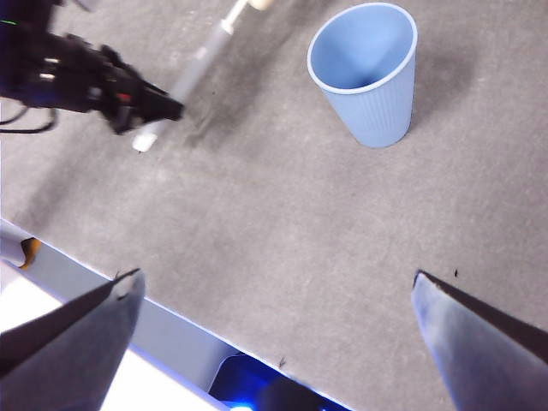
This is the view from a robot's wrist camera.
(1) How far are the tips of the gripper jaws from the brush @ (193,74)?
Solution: Looks like 44 cm.
